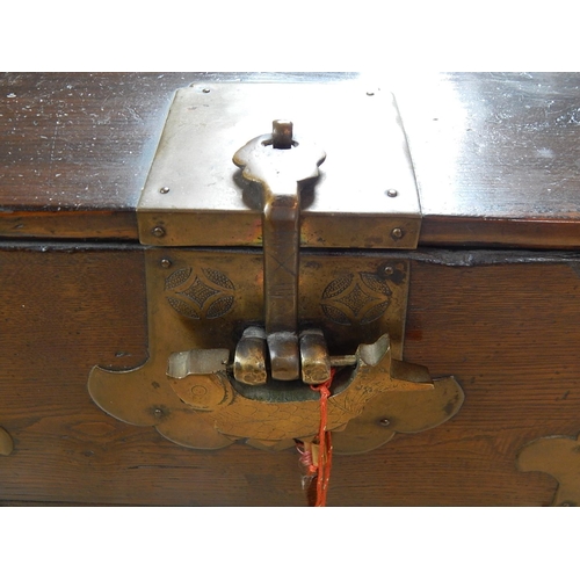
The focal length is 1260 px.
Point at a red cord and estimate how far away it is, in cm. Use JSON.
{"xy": [323, 448], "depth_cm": 57.1}
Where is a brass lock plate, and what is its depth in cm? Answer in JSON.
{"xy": [224, 316], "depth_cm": 55.9}
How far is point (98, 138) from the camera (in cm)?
59.4
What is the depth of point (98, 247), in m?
0.55
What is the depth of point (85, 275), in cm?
55.5
